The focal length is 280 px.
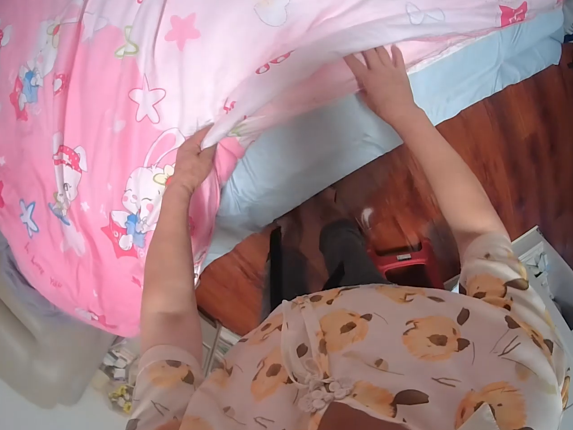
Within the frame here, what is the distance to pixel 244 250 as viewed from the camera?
1.30 metres

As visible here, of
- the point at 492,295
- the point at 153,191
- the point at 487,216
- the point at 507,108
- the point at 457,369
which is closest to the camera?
the point at 457,369

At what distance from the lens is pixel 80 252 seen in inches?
25.02

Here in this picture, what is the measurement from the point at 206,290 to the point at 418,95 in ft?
4.25

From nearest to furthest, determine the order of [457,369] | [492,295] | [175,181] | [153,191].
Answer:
[457,369] → [492,295] → [175,181] → [153,191]

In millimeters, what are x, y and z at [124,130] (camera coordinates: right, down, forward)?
(-338, -183, 491)

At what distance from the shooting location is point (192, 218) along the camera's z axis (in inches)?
21.31

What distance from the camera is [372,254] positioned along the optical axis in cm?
117.0

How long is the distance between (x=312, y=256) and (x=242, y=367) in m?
0.87

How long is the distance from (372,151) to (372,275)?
12.97 inches

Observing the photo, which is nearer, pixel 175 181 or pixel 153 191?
pixel 175 181

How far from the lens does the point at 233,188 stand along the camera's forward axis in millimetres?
613

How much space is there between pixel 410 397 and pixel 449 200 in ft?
0.85

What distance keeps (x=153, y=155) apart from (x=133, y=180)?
90mm

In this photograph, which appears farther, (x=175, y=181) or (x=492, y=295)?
(x=175, y=181)

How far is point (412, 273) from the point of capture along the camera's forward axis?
1.18m

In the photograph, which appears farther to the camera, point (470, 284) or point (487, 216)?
point (487, 216)

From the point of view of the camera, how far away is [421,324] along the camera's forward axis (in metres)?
0.25

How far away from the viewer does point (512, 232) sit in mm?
1078

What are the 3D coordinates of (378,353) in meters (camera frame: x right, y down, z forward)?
(0.088, 0.130, 0.228)

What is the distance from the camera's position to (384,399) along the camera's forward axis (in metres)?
0.18

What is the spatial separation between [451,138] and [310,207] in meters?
0.66

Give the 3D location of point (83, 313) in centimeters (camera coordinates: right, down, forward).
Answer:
(-68.7, 31.3, 70.3)
